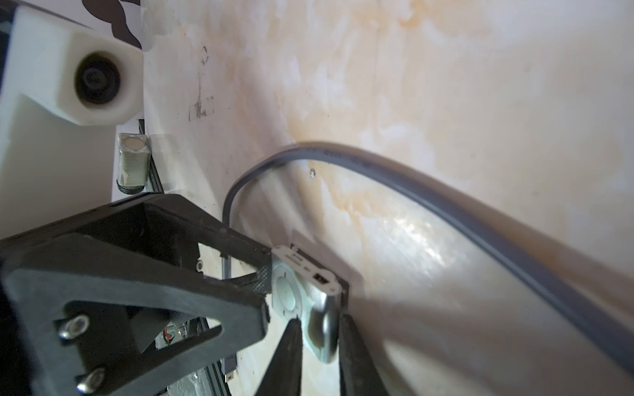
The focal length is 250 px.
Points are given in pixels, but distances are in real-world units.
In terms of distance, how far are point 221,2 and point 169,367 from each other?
0.177 metres

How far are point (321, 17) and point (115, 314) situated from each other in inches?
5.07

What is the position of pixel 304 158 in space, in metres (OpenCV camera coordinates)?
(-0.005, -0.016, 0.102)

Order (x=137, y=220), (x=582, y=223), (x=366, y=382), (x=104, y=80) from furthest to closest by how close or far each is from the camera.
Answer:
1. (x=137, y=220)
2. (x=104, y=80)
3. (x=366, y=382)
4. (x=582, y=223)

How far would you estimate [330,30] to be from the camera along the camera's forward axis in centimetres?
8.4

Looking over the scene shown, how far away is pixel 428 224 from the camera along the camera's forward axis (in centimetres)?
6.7

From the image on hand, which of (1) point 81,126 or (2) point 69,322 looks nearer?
(2) point 69,322

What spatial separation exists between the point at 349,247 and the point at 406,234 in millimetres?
25

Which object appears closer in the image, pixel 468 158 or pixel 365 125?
pixel 468 158

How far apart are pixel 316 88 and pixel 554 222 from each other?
0.078 meters

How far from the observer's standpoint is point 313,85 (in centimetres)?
9.4

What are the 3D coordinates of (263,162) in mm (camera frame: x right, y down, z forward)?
(-27, -17, 126)

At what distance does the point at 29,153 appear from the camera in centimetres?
9.5

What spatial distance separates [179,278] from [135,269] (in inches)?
0.57

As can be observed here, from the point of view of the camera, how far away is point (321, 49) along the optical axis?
89 millimetres

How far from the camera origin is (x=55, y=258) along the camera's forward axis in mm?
82

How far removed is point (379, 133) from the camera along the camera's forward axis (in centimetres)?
7.4

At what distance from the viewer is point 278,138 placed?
11.8 cm

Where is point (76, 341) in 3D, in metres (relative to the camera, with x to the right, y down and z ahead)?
(-0.082, 0.046, 0.087)

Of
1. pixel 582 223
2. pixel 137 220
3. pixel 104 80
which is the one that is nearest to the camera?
pixel 582 223

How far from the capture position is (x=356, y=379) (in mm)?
65

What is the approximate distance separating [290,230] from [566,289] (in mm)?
95
